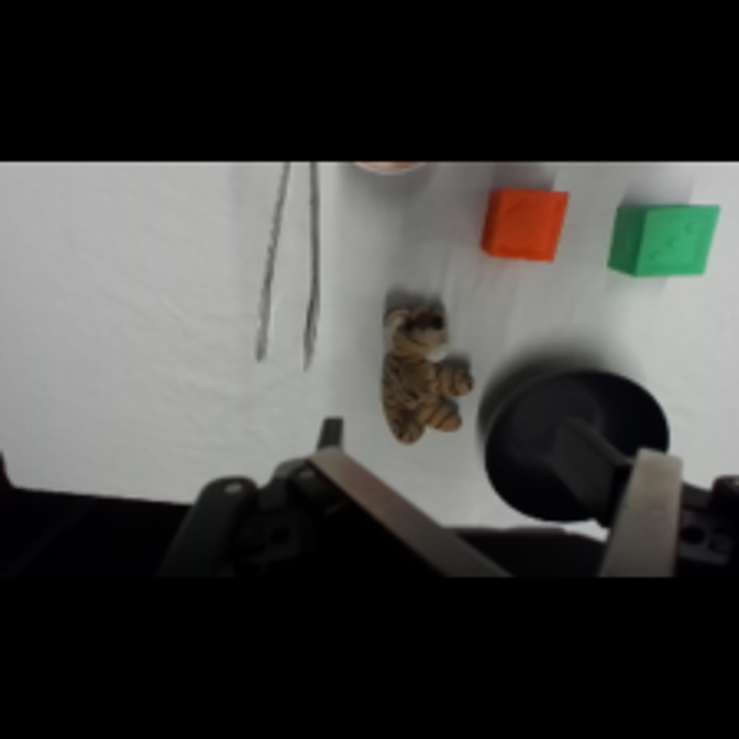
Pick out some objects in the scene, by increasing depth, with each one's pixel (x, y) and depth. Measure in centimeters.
1. green block: [654, 239]; 32.4 cm
2. orange block: [526, 225]; 33.0 cm
3. tiger plush toy: [420, 390]; 36.6 cm
4. black bowl: [519, 437]; 44.3 cm

